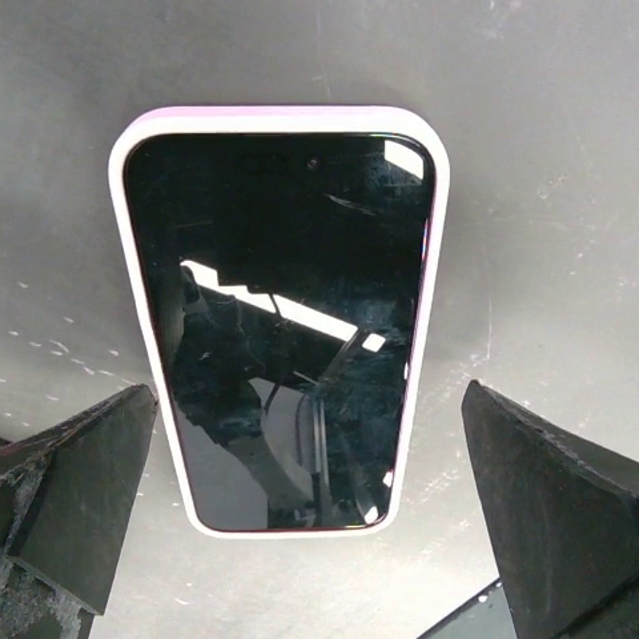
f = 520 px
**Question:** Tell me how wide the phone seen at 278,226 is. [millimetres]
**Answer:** The phone seen at 278,226: about 79 millimeters.

